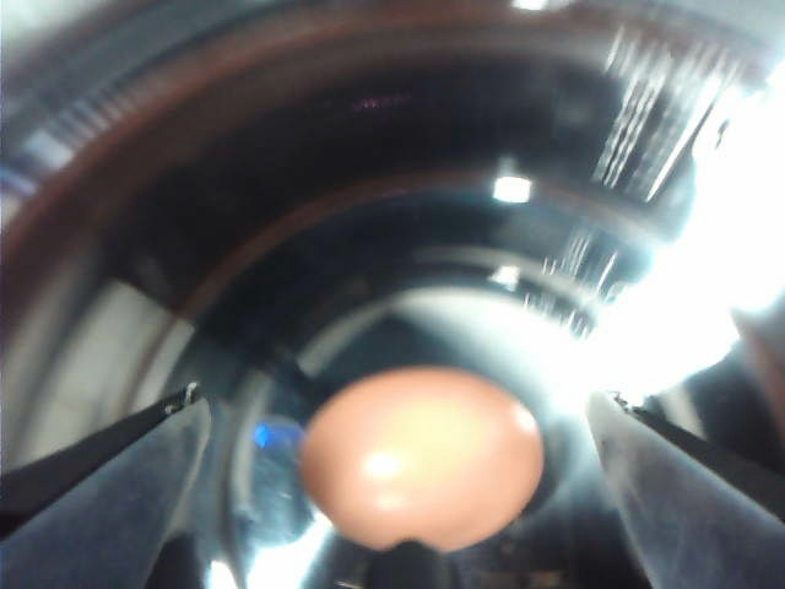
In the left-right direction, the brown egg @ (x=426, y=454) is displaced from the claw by 5mm right.
